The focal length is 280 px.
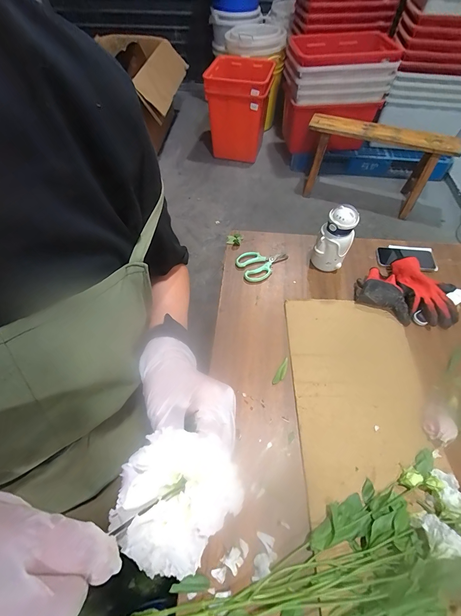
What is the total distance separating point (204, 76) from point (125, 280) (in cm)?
209.3

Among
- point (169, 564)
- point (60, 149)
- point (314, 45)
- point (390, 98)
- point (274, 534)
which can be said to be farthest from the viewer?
point (314, 45)

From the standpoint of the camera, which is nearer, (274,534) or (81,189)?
(81,189)

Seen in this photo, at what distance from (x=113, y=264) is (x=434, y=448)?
0.64 meters

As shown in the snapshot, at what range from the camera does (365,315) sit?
69.7cm

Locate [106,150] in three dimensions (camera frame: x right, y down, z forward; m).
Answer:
(-0.094, -0.119, 0.209)

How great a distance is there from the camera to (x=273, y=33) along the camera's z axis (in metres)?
1.93

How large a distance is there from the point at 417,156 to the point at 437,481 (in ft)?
6.22

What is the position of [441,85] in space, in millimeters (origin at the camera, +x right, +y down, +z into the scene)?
(1060, -1116, 1388)

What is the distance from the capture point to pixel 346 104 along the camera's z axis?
173.5 cm

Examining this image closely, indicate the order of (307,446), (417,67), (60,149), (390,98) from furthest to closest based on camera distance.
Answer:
(390,98) > (417,67) > (307,446) > (60,149)

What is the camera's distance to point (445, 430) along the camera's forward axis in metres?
0.52

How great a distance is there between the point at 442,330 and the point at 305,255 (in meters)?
0.39

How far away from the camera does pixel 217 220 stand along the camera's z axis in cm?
188.6

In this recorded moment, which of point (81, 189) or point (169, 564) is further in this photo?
point (81, 189)

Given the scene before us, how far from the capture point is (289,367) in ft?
2.07

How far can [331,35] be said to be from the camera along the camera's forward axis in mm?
1666

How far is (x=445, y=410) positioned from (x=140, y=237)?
0.66 metres

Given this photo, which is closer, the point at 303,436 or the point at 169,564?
the point at 169,564

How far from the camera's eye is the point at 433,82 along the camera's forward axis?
1396 mm

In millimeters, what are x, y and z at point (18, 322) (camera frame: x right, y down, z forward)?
(-158, 11, 206)

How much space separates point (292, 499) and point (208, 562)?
0.17m

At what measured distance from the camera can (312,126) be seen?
170.7 cm
